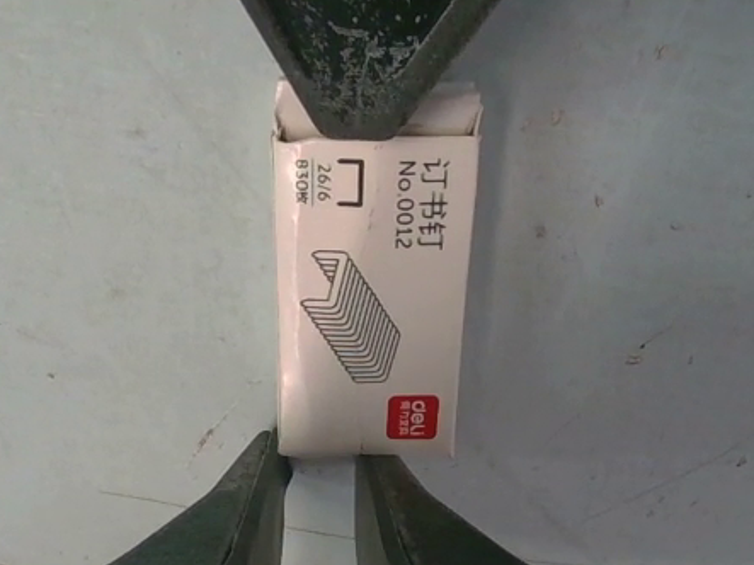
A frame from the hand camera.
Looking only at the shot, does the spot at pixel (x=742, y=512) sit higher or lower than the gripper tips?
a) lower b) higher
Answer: a) lower
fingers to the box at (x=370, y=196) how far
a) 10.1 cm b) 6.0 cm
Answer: b) 6.0 cm
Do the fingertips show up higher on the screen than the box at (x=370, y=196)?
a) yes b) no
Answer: b) no
